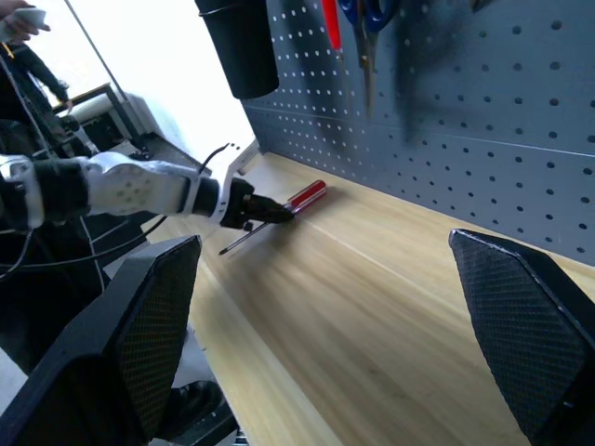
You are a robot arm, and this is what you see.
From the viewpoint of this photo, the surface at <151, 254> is 3.2 in away.
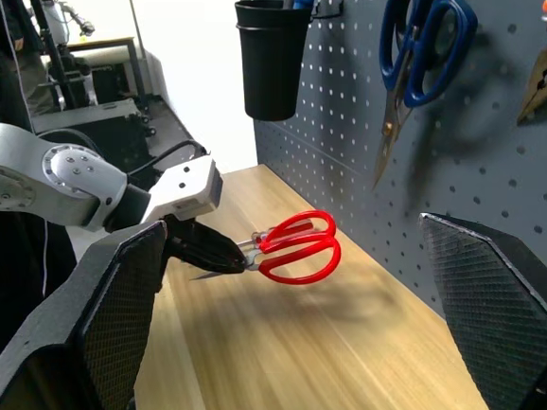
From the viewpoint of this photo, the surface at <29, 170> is 10.9 in away.
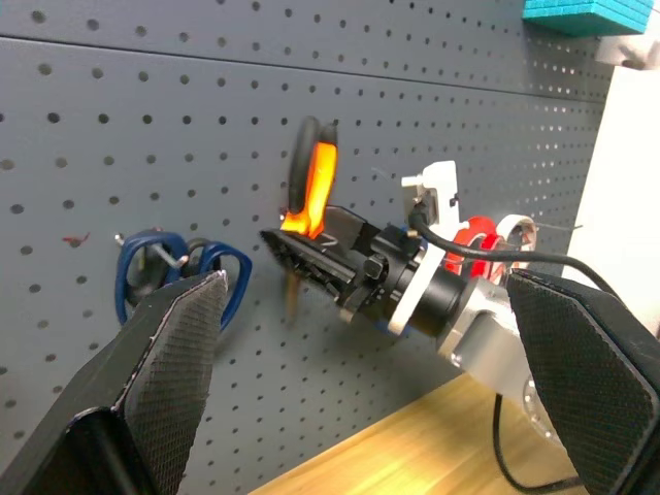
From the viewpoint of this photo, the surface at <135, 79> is 9.3 in away.
